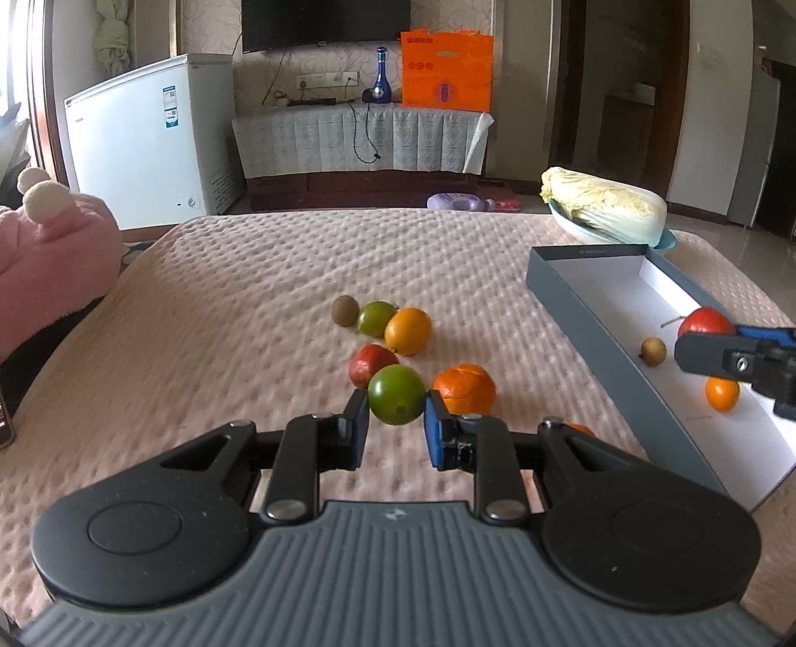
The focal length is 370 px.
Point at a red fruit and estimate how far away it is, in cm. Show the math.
Location: (371, 358)
Endpoints: (351, 378), (387, 350)
Size in pixels = √((387 − 351)² + (378 − 350)²) = 46 px
Actual size ≈ 3.1 cm
Depth = focal length × actual size / size in pixels = 370 × 3.1 / 46 = 24.9 cm
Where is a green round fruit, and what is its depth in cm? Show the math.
Location: (396, 389)
Endpoints: (396, 364), (396, 425)
Size in pixels = 425 − 364 = 61 px
Actual size ≈ 2.6 cm
Depth = focal length × actual size / size in pixels = 370 × 2.6 / 61 = 15.8 cm
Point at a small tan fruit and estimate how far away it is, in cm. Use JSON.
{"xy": [653, 349], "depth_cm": 25.2}
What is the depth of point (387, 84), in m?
1.67
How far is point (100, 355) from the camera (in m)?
0.26
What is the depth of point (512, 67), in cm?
166.3
